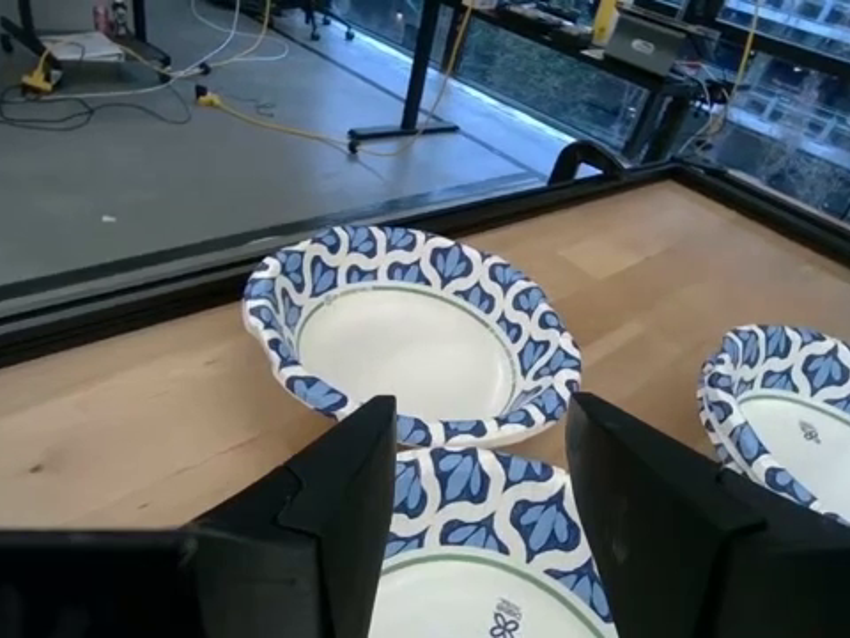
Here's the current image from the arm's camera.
1. whats the distance gripper tips -> the bowl seen at column 395, row 312
A rough figure will do. Say it as you would aloud.
Two hundred sixty-one millimetres.
